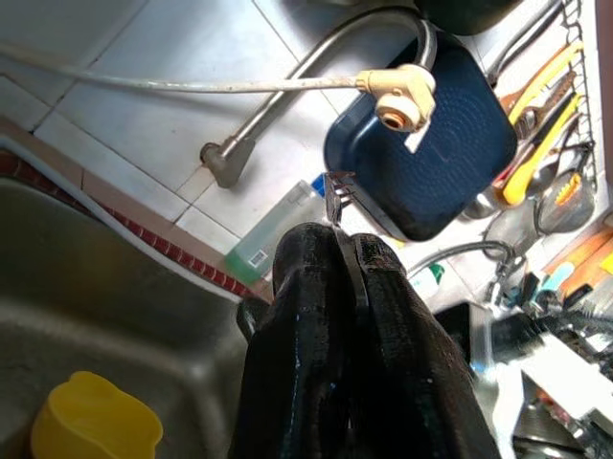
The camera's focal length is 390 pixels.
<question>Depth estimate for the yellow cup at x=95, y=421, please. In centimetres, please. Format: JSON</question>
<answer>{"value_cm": 33.4}</answer>
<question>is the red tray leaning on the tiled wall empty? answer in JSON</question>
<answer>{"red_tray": false, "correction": "the tray by the tiles is dark blue, not red"}</answer>
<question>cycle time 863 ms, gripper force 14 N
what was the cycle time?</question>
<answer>863 ms</answer>
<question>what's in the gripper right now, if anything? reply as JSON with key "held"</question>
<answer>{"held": "fork"}</answer>
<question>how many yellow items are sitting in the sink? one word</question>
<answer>One</answer>
